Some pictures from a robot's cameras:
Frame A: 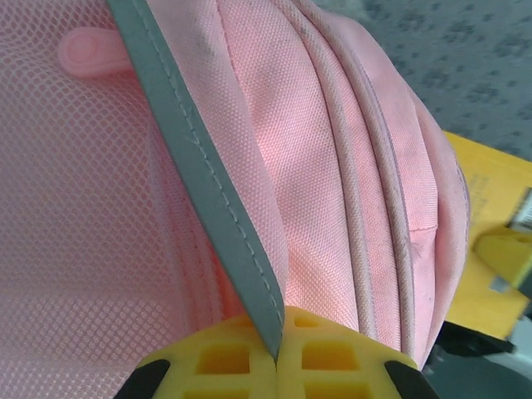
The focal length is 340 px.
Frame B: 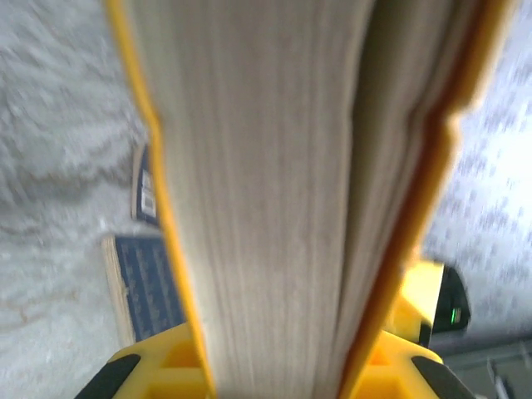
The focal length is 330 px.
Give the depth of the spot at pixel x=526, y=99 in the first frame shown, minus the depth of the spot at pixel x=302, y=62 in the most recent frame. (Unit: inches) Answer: 20.3 inches
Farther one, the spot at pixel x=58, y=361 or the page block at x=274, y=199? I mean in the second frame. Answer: the spot at pixel x=58, y=361
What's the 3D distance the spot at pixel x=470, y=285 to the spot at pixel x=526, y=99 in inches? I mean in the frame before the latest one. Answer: 18.3 inches
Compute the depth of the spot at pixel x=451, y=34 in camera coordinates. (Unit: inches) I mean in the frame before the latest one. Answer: 23.1 inches
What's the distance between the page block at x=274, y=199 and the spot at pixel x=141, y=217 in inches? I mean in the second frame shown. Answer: 18.4 inches
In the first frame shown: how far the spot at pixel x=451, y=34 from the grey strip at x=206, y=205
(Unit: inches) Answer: 26.9 inches
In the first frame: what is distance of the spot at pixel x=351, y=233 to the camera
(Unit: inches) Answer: 4.5 inches
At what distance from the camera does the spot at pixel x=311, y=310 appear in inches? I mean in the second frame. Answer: 2.1 inches
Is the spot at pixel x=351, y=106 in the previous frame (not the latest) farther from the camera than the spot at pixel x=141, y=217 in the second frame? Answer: no
